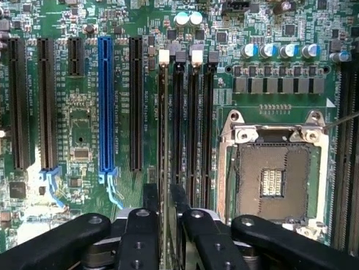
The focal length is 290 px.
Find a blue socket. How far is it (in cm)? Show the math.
Location: (104, 107)
Edge pixels: (105, 36), (107, 174)
Span in the image = sqrt((107 - 105)**2 + (174 - 36)**2) = 138 px
Physical span ~ 9.1 cm
Distance = focal length * physical span / span in the image = 290 * 9.1 / 138 = 19.1 cm
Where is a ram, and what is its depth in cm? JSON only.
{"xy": [162, 129], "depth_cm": 19.9}
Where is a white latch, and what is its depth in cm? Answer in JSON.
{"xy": [163, 56], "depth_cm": 18.0}
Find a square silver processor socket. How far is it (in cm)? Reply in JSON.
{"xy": [272, 177], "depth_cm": 20.1}
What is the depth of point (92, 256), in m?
0.09
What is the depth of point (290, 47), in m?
0.18
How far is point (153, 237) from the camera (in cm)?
8.8
